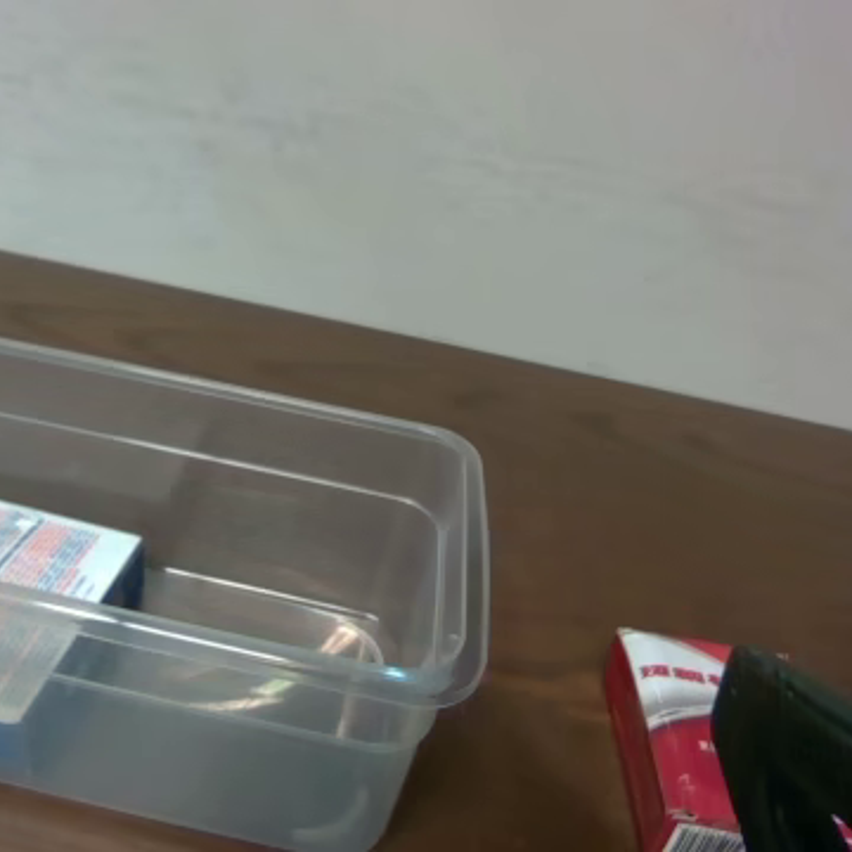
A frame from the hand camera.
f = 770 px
My fingers reach the container at pixel (233, 711) once I move 0.029m left, 0.094m down and 0.092m forward.
